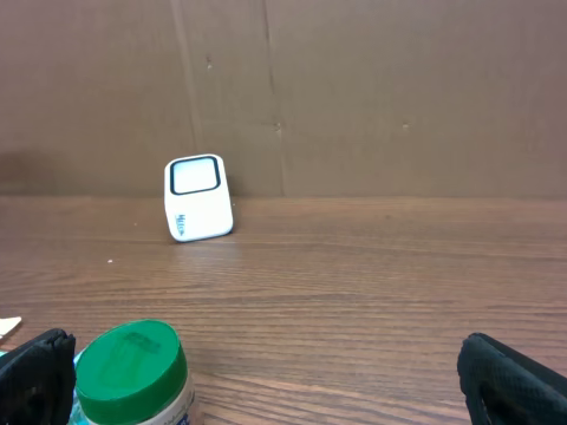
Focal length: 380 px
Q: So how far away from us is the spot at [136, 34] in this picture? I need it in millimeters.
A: The camera is 600 mm from the spot at [136, 34].
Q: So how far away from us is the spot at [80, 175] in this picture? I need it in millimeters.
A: The camera is 761 mm from the spot at [80, 175].
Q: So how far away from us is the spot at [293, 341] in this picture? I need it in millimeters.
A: The camera is 350 mm from the spot at [293, 341].
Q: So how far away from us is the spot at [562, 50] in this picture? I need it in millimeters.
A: The camera is 476 mm from the spot at [562, 50].
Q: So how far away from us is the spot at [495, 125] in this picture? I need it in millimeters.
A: The camera is 533 mm from the spot at [495, 125].
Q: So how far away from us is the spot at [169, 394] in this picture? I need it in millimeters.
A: The camera is 229 mm from the spot at [169, 394].
